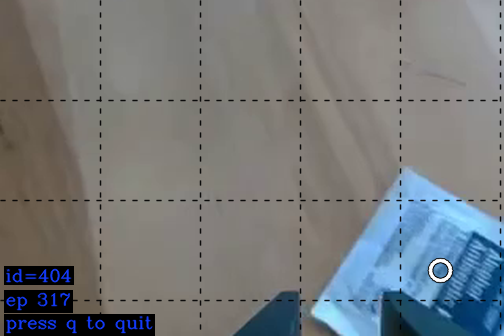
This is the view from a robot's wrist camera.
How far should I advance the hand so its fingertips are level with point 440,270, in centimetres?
2.9 cm
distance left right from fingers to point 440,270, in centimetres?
2.7 cm right
